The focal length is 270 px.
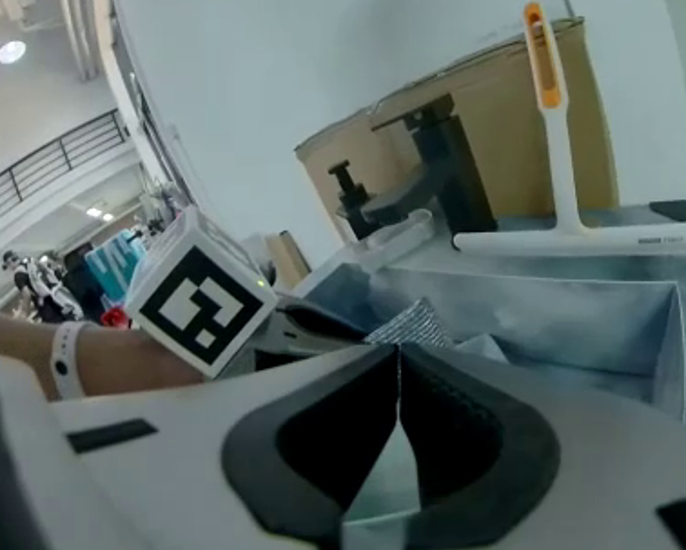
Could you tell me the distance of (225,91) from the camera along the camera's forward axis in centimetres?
74.1

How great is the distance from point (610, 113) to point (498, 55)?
0.447 ft

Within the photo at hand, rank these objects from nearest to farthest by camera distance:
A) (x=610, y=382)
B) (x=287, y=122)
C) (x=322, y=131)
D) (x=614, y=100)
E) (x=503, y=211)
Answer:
(x=614, y=100)
(x=610, y=382)
(x=503, y=211)
(x=322, y=131)
(x=287, y=122)

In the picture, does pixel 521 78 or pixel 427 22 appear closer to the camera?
pixel 521 78

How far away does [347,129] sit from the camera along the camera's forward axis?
44.9cm

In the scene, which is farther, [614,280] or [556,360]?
[556,360]

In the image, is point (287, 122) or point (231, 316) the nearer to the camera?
point (231, 316)

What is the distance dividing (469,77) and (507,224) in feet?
0.605

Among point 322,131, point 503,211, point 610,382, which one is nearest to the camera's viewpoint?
point 610,382

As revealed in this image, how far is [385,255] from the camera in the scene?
354mm

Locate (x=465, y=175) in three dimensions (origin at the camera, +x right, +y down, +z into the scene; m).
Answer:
(0.123, -0.100, 0.244)

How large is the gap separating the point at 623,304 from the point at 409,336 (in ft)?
0.625

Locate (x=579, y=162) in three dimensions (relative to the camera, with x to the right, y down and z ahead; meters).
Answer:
(0.251, -0.113, 0.205)

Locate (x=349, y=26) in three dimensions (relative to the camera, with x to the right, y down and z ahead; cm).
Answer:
(-1.1, -38.8, 32.8)

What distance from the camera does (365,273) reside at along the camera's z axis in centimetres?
40.9

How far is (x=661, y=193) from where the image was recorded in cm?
15.7

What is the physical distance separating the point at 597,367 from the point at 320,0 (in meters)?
0.660

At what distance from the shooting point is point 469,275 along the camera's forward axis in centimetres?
25.7

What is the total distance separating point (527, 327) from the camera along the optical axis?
24.5cm

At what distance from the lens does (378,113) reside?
0.376 meters

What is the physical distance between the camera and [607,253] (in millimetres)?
161

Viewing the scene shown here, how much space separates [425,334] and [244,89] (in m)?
0.782

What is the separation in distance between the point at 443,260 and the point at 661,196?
10.37 inches
